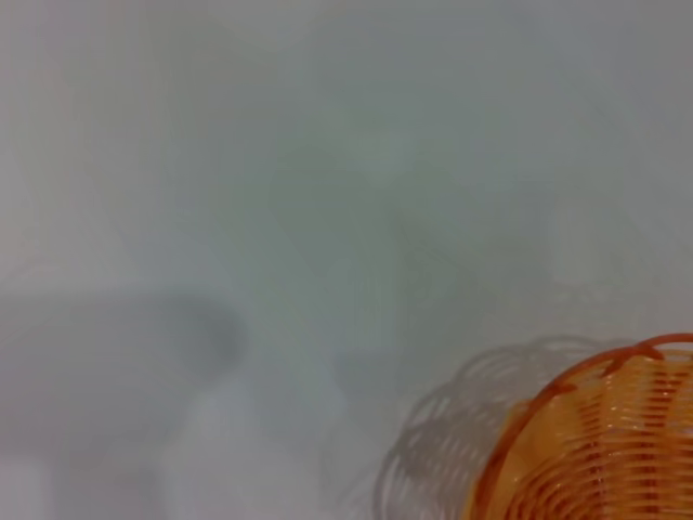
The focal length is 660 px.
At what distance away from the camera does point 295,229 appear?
0.808 feet

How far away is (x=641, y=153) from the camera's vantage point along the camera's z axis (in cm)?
29.2

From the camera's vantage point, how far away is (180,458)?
21.4 cm

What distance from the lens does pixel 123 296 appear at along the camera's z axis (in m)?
0.23

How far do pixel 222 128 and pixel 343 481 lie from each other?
0.447ft

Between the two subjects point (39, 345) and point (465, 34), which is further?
point (465, 34)

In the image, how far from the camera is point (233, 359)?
0.744ft

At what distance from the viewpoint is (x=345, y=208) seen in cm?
25.3

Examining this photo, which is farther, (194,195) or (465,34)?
(465,34)

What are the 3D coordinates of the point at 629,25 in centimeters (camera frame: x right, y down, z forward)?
(13.7, -11.2, 31.3)

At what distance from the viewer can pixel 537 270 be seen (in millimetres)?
263

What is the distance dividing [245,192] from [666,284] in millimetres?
176

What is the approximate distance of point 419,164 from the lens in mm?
266

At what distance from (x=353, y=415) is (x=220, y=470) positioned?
1.90 inches

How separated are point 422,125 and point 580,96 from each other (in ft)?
0.25

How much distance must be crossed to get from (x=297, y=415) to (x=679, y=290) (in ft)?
0.55

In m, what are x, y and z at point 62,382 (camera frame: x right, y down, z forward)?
(-0.088, 0.038, 0.213)

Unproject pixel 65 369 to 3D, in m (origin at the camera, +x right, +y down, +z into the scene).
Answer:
(-0.088, 0.035, 0.214)

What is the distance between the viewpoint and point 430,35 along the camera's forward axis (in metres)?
0.29

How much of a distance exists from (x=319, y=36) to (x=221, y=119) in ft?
0.19

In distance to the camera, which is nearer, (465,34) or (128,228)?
(128,228)
